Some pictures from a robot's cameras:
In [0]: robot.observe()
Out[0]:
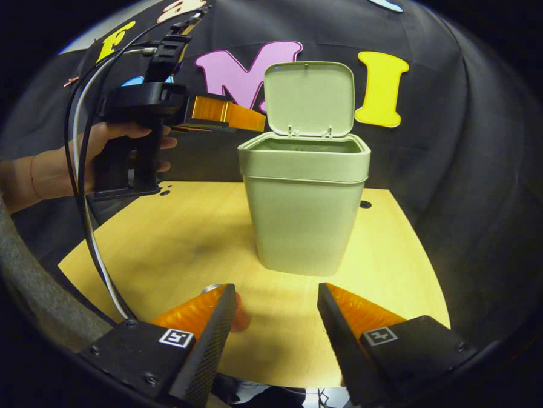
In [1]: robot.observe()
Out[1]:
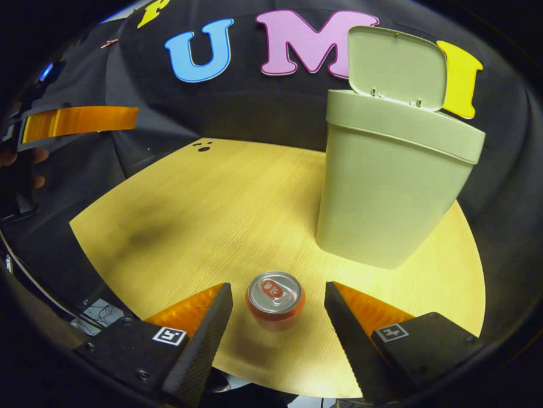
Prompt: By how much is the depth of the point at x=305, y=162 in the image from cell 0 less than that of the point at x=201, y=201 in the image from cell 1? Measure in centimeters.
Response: 23.0 cm

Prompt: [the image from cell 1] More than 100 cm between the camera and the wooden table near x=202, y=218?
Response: nope

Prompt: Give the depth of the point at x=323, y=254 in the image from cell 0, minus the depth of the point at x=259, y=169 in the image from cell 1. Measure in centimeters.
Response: -25.6 cm

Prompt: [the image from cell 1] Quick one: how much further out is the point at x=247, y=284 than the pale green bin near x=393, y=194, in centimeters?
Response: about 8.4 cm

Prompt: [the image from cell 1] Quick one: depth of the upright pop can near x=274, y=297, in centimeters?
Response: about 16.9 cm

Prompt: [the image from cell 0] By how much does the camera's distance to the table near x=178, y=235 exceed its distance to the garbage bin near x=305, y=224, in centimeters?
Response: about 23.0 cm

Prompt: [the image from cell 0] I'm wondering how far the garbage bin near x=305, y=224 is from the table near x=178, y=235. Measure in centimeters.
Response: about 41.4 cm

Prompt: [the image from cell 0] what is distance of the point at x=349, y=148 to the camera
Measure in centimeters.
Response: about 37.5 cm

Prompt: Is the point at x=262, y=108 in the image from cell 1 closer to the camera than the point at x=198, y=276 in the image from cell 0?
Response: nope

